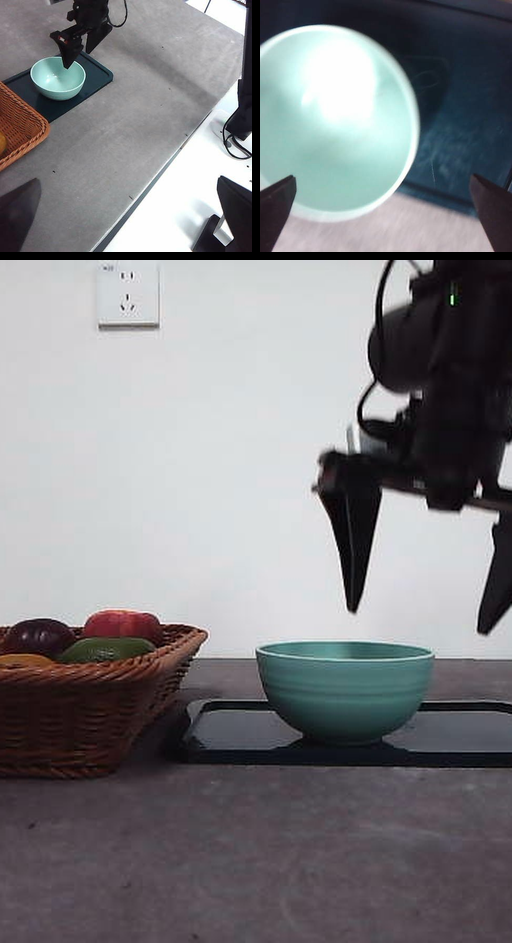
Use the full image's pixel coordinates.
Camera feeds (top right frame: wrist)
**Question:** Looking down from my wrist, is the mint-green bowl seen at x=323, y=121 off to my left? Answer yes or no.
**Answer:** yes

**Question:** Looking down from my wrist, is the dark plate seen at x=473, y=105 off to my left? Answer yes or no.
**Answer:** no

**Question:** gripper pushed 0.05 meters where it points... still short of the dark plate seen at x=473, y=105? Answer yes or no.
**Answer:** yes

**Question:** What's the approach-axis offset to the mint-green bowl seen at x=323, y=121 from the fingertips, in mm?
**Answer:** 90

